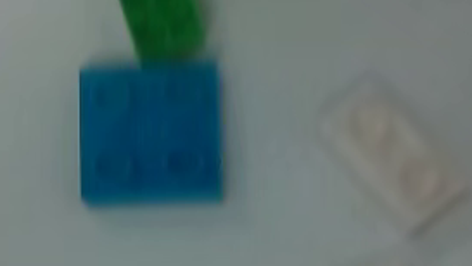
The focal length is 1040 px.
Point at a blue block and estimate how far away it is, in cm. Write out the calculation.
Pixel: (147, 116)
Endpoints: (81, 137), (219, 131)
Apparent span = sqrt((219 - 81)**2 + (137 - 131)**2) = 138 px
Real span ~ 3.0 cm
Depth = focal length * real span / apparent span = 1040 * 3.0 / 138 = 22.6 cm
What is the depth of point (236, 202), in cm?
23.3
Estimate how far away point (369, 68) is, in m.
0.233
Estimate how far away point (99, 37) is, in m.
0.242
